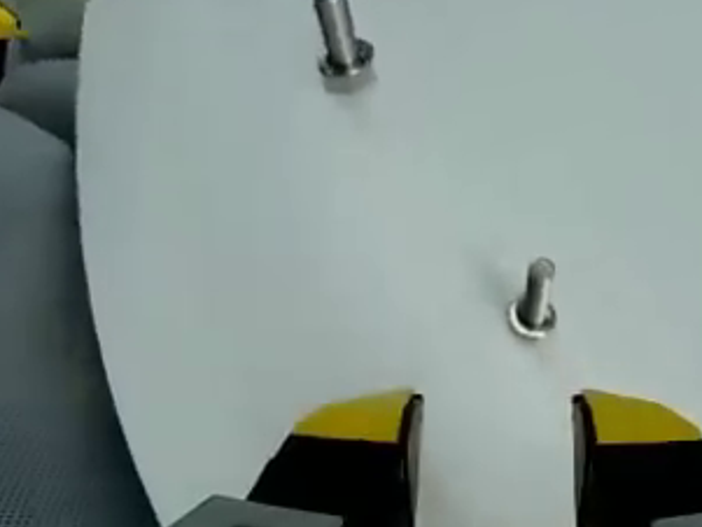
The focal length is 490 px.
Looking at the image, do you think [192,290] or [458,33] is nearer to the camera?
[192,290]

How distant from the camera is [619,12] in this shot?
0.905ft

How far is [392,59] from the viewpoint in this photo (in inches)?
11.76

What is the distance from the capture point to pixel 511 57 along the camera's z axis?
0.907ft

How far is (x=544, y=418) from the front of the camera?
186 mm

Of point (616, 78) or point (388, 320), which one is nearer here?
point (388, 320)

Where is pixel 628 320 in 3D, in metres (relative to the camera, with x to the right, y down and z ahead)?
(0.119, 0.029, 0.192)

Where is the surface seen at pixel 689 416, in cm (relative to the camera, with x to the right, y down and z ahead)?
(13.5, 7.2, 16.6)

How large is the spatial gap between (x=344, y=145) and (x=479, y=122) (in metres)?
0.078

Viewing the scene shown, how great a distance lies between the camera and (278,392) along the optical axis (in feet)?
0.724

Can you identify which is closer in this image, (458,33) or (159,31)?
(458,33)

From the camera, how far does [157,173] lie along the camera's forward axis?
302 mm

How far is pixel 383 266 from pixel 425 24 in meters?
0.183

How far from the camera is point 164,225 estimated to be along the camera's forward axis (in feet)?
0.922

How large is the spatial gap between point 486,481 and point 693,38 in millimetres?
309

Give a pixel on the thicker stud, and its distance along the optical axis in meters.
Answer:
[339, 33], 0.264 meters

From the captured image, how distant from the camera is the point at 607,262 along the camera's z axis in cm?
20.6

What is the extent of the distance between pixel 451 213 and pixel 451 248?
0.020 metres

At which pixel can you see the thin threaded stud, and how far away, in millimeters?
(535, 297), 176 millimeters
